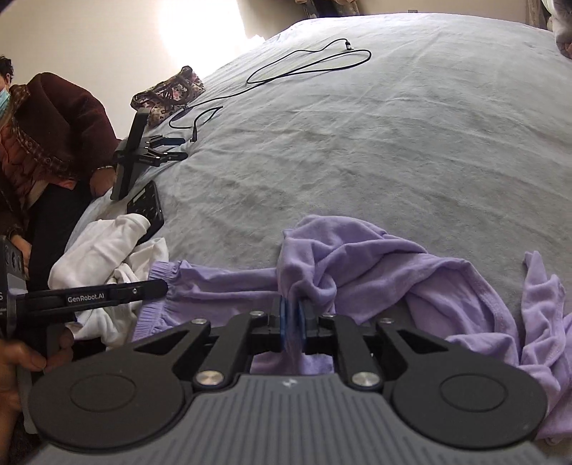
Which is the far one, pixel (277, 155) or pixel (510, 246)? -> Pixel (277, 155)
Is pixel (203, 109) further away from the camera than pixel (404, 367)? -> Yep
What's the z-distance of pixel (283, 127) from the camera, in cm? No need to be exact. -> 40 cm
